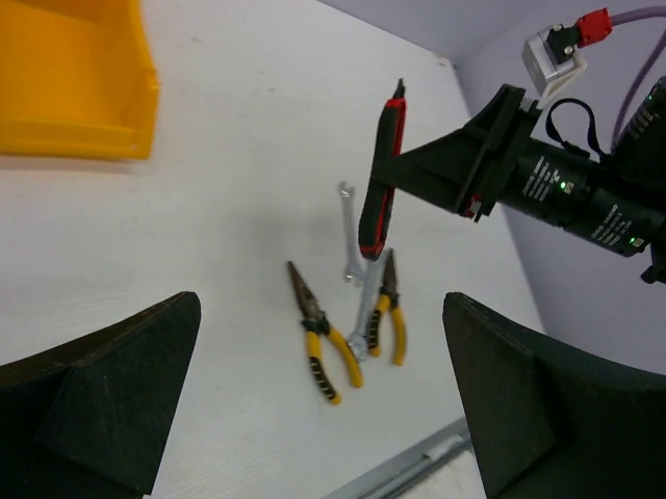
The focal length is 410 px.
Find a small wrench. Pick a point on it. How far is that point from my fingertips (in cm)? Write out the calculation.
Where the fingertips would meet: at (319, 300), depth ≈ 14.9 cm
Small wrench: at (355, 270), depth ≈ 51.9 cm
Ahead = object depth - fingertip depth = 51.9 - 14.9 = 37.0 cm
Right of the fingertips ≈ 3.1 cm
Down from the fingertips ≈ 0.3 cm
Total distance = √(ahead² + right² + down²) = √(37.0² + 3.1² + 0.3²) = 37.1 cm
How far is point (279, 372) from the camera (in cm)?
41.2
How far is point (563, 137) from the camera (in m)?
0.79
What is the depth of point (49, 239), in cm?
31.9
